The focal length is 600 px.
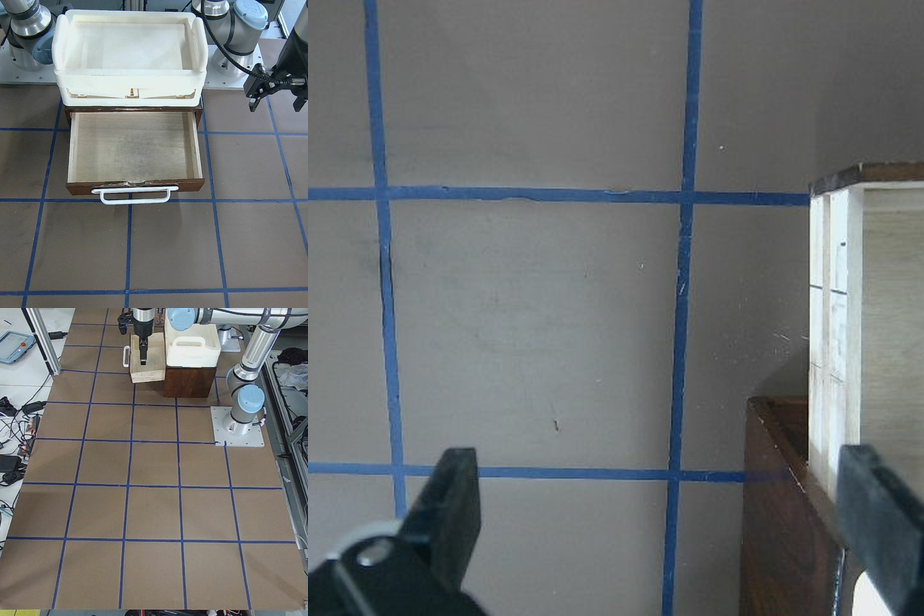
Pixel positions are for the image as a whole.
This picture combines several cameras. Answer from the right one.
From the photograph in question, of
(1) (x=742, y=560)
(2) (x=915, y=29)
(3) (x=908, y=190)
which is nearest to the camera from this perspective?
(3) (x=908, y=190)

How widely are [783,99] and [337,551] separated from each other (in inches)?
21.15

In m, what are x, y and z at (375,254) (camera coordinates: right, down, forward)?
(-0.193, -0.043, 0.480)

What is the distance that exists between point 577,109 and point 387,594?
417 mm

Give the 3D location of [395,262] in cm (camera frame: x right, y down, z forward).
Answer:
(-17.7, -3.7, 48.1)

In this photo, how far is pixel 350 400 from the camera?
0.506 m

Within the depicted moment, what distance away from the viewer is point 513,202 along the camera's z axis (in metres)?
0.470

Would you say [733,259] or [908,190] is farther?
[733,259]

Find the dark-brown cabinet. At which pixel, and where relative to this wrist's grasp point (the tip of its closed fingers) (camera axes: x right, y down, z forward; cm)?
(785, 515), offset (9.9, 9.8, 23.4)

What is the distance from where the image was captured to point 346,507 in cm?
52.7

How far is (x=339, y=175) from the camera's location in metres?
0.466

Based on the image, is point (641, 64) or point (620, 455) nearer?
point (641, 64)

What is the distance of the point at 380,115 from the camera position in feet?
1.499

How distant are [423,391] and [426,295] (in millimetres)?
83

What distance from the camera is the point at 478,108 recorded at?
456 mm

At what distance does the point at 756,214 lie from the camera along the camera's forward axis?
472mm

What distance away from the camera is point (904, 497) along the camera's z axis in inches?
4.52

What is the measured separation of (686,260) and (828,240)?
150mm
